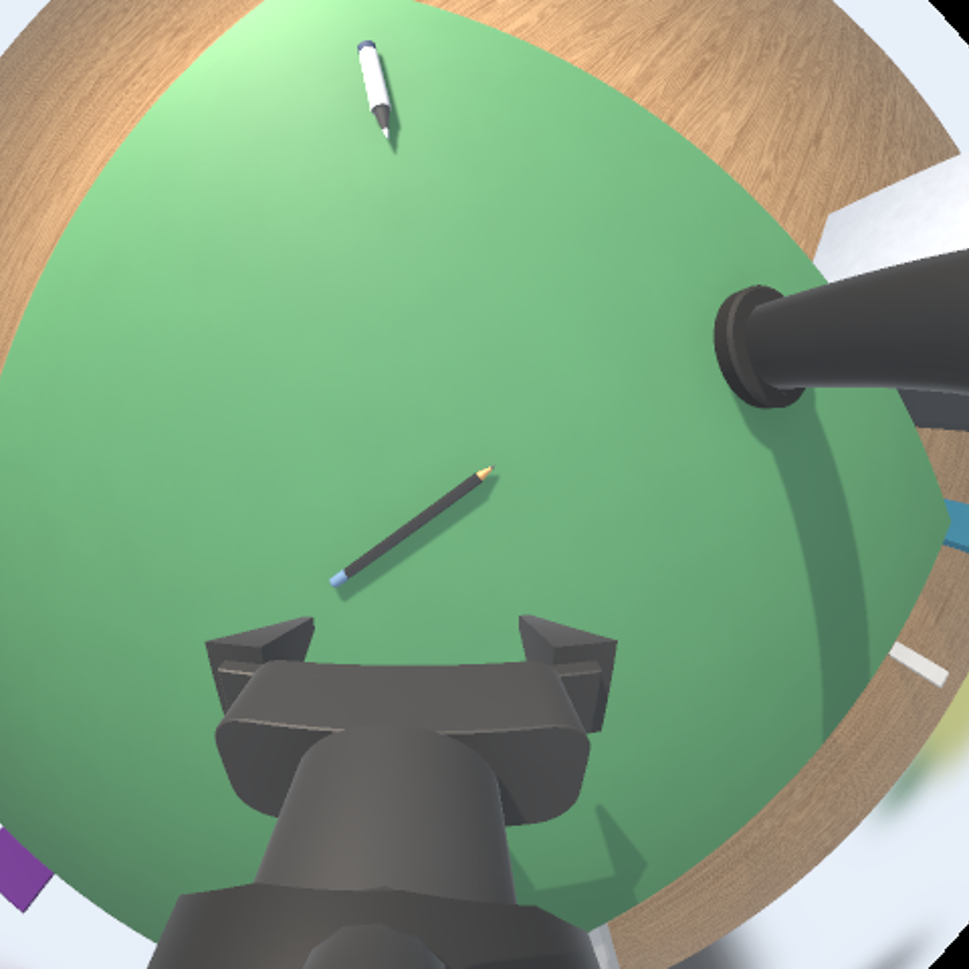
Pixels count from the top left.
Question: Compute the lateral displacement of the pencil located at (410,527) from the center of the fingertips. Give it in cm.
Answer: left by 0.8

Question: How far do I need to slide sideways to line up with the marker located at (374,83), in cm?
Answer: left by 3.6

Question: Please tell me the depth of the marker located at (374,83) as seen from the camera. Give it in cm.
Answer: 21.2

